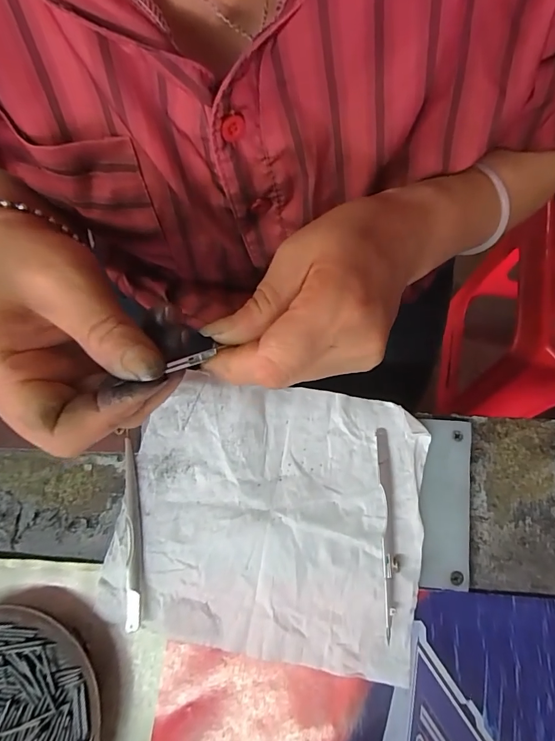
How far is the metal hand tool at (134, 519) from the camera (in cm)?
23.4
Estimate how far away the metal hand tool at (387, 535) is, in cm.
22.9
